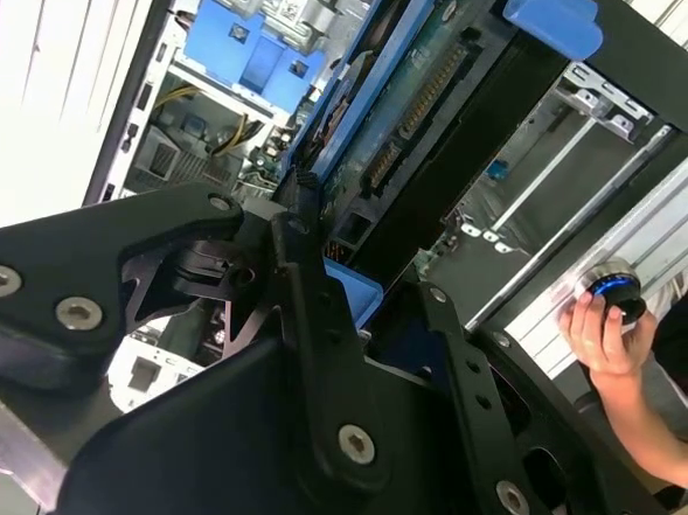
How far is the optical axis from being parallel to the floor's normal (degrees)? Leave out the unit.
33

